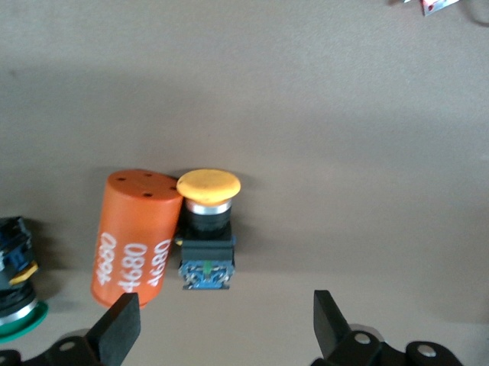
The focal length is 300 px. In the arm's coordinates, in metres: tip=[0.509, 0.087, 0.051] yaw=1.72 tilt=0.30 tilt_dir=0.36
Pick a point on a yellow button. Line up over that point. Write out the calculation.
Yellow button: pixel (207, 229)
Going straight down, the gripper lands at: (227, 261)
Gap right in the picture ≈ -0.011 m
Gap up in the picture ≈ 0.025 m
Picture right, in the arm's axes = (cos(yaw), sin(yaw)) = (cos(1.72), sin(1.72)) = (-0.149, 0.989)
Picture up, in the arm's axes = (-sin(yaw), cos(yaw)) = (-0.989, -0.149)
Move = gap right × picture right + gap up × picture up = -0.011 × (-0.149, 0.989) + 0.025 × (-0.989, -0.149) = (-0.023, -0.015) m
Target = tip + move = (0.509, 0.087) + (-0.023, -0.015) = (0.486, 0.072) m
Distance to move = √((-0.023)² + (-0.015)²) = 0.027 m
Lined up to begin with (within 0.02 m)? 0.027 ≥ 0.02, so no
